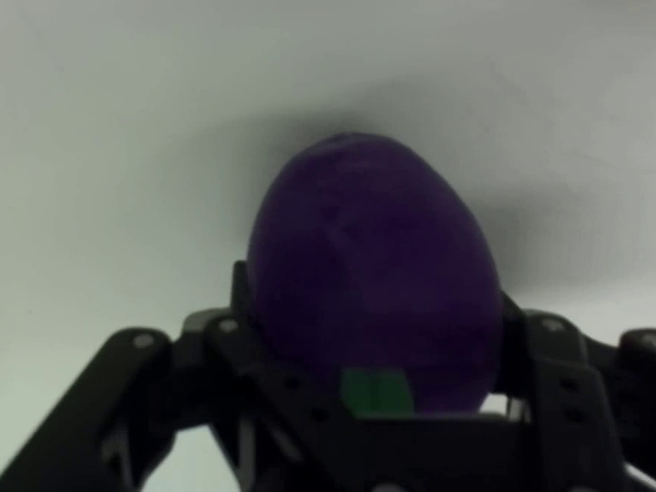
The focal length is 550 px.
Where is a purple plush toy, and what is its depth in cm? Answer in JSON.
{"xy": [372, 252], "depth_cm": 12.9}
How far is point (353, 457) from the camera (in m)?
0.077
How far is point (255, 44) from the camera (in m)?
0.165
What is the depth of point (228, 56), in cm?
16.8
